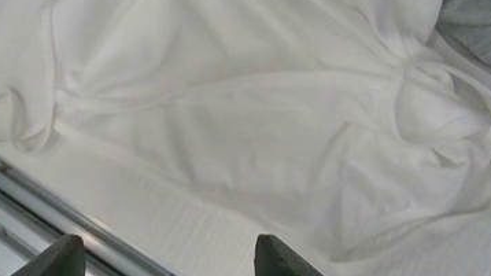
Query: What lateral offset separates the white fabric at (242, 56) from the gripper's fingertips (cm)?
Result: Right: 3.8cm
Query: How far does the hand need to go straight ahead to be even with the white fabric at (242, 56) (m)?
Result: 0.165m
